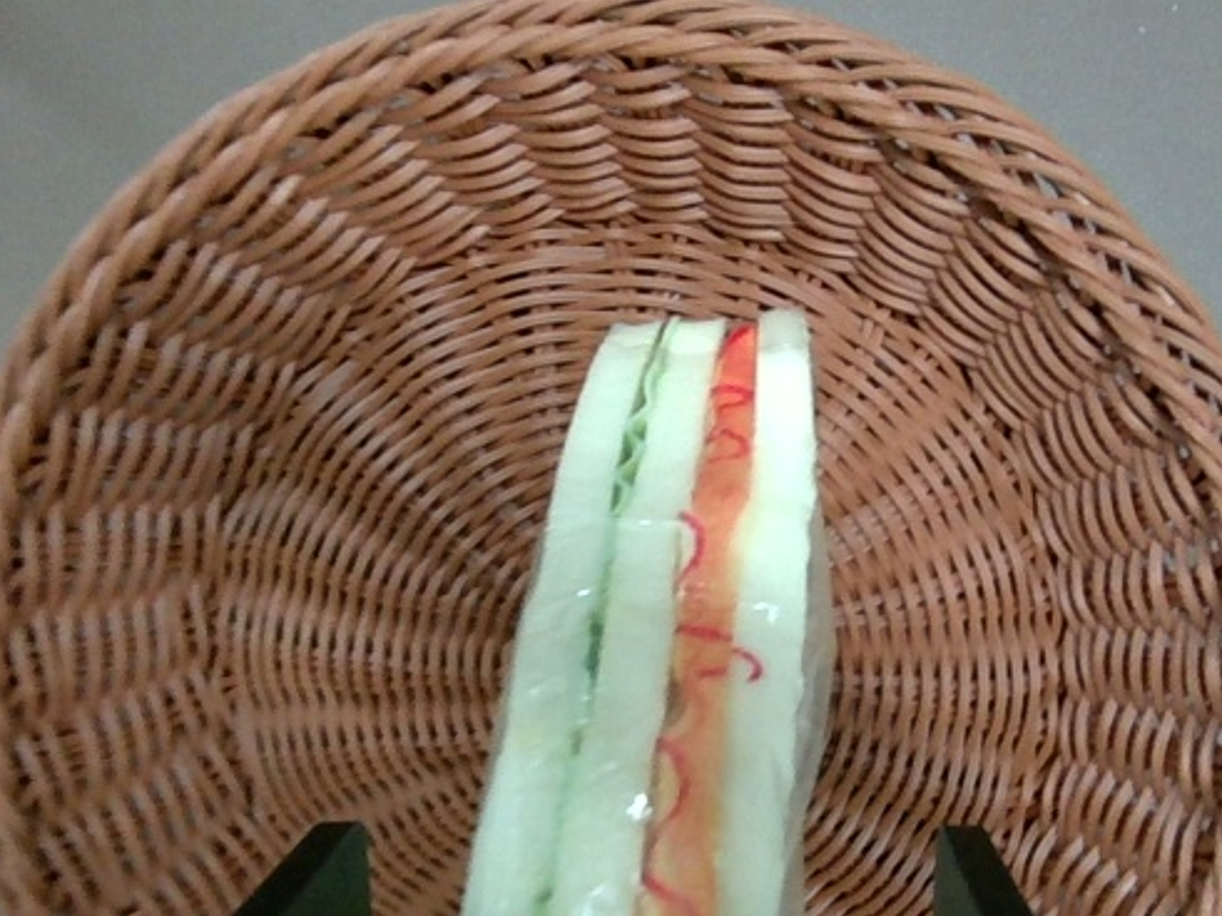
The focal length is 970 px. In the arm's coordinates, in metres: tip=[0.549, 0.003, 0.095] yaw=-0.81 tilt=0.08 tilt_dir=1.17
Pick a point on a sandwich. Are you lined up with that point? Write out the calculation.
Sandwich: pixel (658, 718)
Going straight down, the gripper lands at: (659, 839)
Gap right in the image ≈ 0.001 m
Gap up in the image ≈ 0.023 m
Image right, in the arm's axes = (cos(yaw), sin(yaw)) = (cos(-0.81), sin(-0.81)) = (0.689, -0.724)
Image up, in the arm's axes = (-sin(yaw), cos(yaw)) = (0.724, 0.689)
Move = gap right × image right + gap up × image up = 0.001 × (0.689, -0.724) + 0.023 × (0.724, 0.689) = (0.017, 0.015) m
New position = tip + move = (0.549, 0.003) + (0.017, 0.015) = (0.566, 0.018) m
Distance to move = √(0.017² + 0.015²) = 0.023 m
Lined up (within 0.02 m)? 0.023 ≥ 0.02, so no
